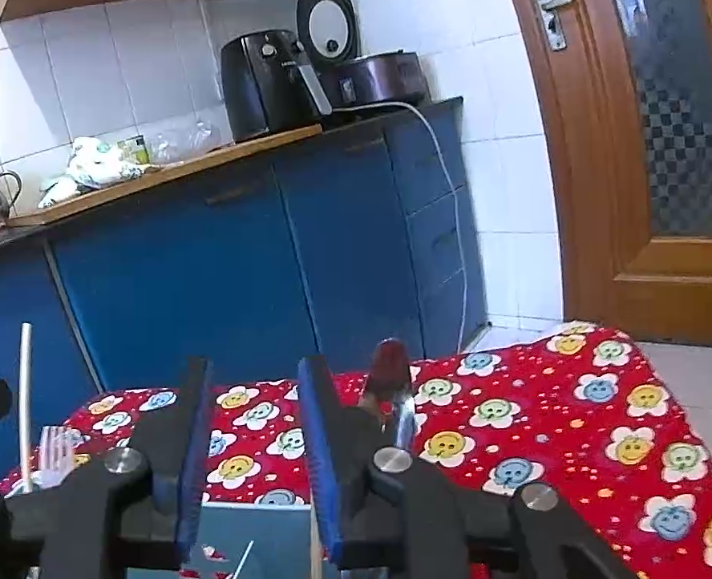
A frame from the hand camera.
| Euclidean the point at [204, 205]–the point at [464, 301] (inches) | 39.0 |
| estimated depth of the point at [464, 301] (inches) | 62.0 |
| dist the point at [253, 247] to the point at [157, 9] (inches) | 33.9 |
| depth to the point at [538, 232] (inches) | 57.7 |
